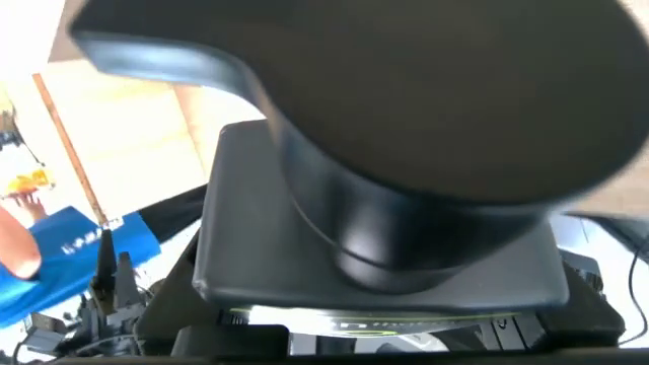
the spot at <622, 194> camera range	28 cm.
